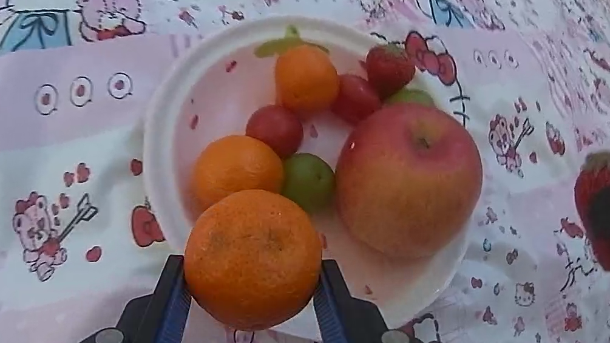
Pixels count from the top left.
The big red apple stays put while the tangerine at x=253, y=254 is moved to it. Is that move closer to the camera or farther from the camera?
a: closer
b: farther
b: farther

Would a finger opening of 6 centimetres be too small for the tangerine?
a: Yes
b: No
b: No

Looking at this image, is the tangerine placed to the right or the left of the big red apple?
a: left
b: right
a: left

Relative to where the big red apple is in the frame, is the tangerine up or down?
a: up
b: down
b: down

